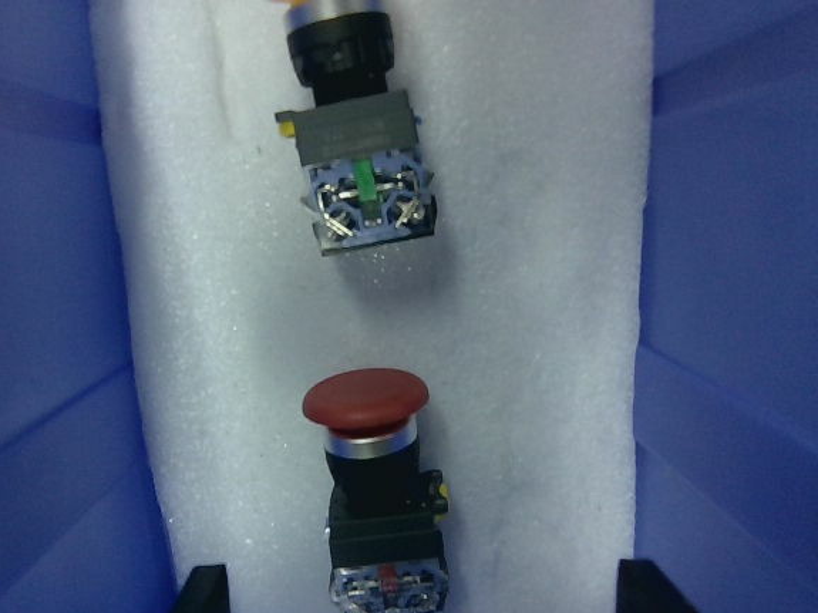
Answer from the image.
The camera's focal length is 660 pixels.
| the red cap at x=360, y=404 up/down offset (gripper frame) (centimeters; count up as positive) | 3.6 |
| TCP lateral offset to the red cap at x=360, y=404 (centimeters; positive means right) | -1.4 |
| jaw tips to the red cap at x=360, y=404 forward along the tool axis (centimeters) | 3.5 |
